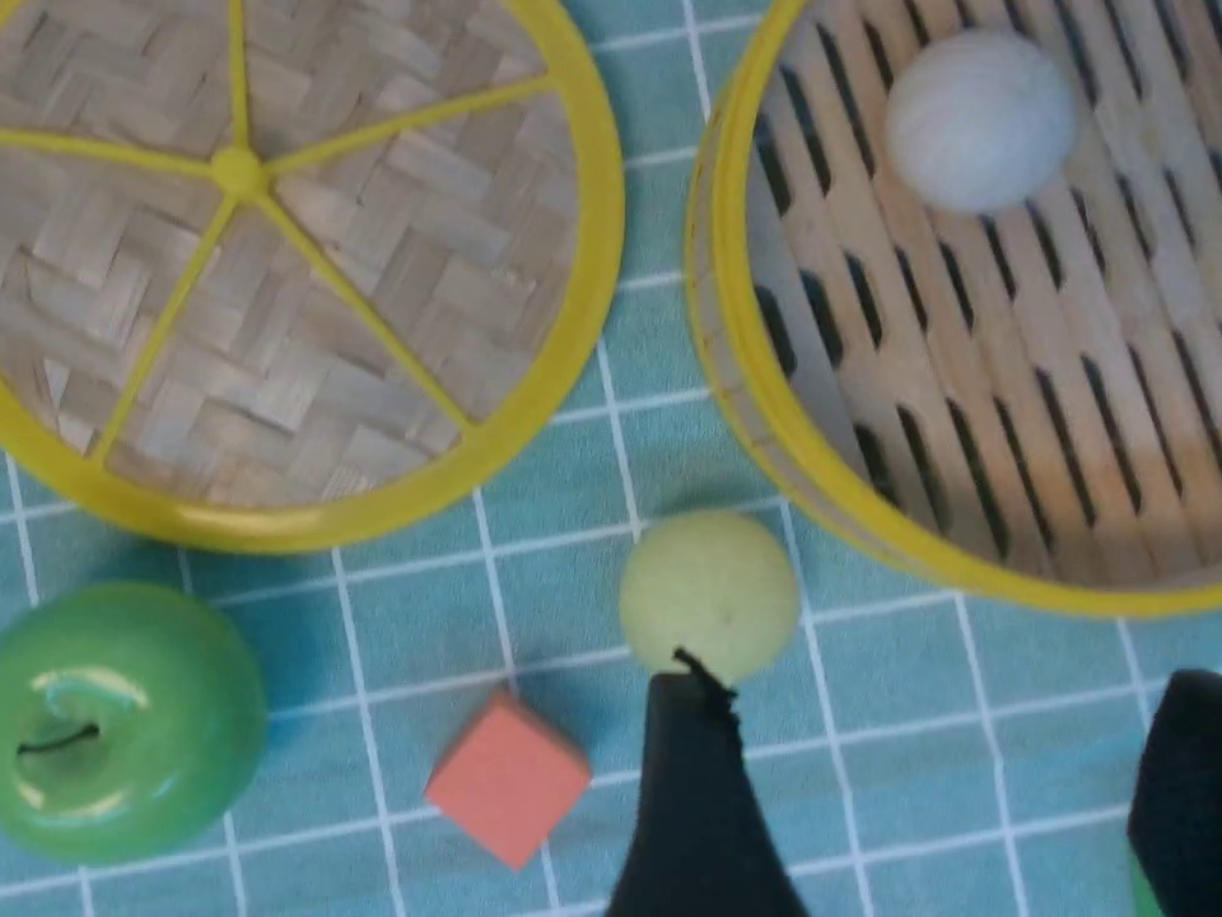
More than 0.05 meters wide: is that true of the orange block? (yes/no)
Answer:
no
